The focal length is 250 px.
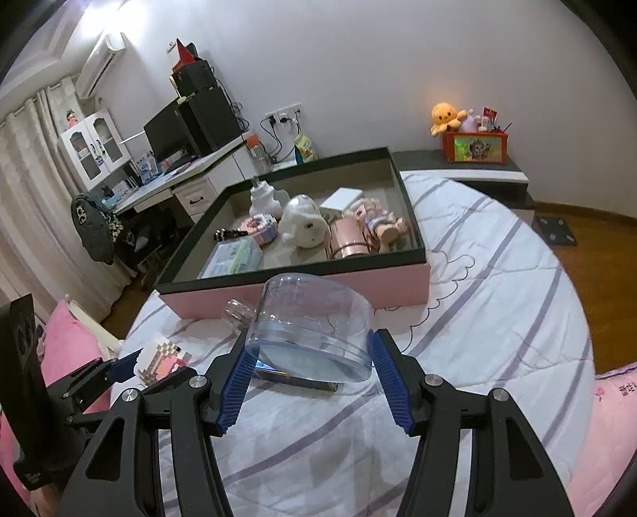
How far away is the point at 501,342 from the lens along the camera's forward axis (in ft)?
0.451

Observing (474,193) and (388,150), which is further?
(388,150)

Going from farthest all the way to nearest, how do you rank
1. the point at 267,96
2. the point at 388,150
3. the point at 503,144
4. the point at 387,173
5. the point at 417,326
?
the point at 267,96 > the point at 503,144 > the point at 387,173 > the point at 388,150 > the point at 417,326

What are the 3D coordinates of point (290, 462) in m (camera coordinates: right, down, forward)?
(-0.016, 0.129, 0.131)

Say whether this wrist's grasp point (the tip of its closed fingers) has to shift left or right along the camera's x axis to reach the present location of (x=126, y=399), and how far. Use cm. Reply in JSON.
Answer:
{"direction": "left", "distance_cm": 6.3}

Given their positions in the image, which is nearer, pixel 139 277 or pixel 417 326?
pixel 417 326

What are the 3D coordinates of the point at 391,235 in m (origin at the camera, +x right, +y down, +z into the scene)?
(0.068, -0.033, 0.207)

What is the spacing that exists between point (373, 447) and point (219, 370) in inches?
4.49

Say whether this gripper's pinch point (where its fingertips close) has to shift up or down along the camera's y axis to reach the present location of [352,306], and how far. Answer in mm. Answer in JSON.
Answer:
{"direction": "up", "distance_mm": 22}

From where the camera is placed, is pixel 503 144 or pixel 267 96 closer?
pixel 503 144

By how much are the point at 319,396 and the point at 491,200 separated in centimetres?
30.1

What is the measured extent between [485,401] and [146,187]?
7.335 feet

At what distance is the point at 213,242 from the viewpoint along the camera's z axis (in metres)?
0.352

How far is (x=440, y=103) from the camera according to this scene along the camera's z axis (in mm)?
840

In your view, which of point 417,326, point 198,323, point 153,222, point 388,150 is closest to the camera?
point 417,326

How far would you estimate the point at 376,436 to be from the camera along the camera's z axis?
0.129 metres

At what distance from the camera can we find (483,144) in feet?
2.687

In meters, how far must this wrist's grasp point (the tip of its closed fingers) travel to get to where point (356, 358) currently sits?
0.040

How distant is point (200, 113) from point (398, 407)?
1.451m

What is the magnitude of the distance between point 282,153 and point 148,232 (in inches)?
46.51

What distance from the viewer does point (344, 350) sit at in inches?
3.57

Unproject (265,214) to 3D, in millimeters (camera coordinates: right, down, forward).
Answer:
(-66, -80, 326)

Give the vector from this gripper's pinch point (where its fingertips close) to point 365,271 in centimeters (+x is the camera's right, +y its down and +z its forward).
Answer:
(3.6, -3.8, 4.4)

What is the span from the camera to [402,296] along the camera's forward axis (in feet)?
0.614

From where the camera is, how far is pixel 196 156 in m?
1.314

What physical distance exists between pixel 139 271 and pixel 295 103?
221.8 centimetres

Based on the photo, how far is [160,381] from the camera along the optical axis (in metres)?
0.122
